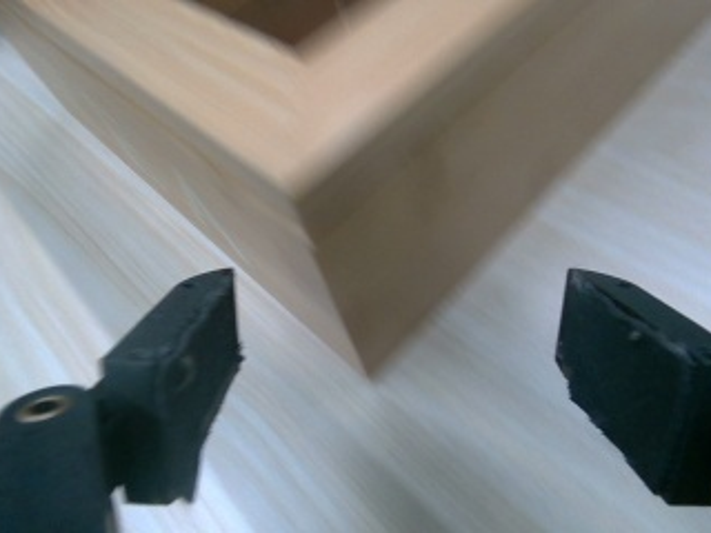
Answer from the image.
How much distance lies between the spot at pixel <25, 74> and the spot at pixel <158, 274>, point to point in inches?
~7.7 inches.
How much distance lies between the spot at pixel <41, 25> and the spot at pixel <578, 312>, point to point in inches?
~6.2 inches.
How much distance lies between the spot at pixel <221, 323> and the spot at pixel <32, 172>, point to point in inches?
~8.1 inches.
